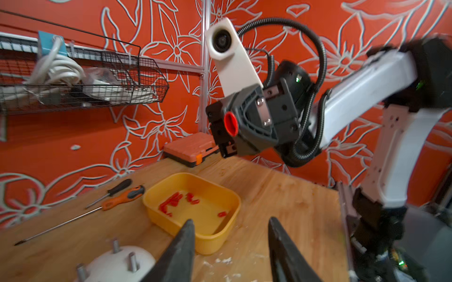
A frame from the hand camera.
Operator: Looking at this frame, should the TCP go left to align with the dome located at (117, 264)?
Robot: Yes
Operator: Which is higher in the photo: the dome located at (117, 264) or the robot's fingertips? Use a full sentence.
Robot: The robot's fingertips are higher in the photo.
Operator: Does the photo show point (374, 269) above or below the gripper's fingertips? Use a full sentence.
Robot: In the photo, point (374, 269) is below the gripper's fingertips.
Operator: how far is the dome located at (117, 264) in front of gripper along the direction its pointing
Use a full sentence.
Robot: In the pointing direction, the distance still to close between the jaws and the dome located at (117, 264) is 5.5 centimetres.
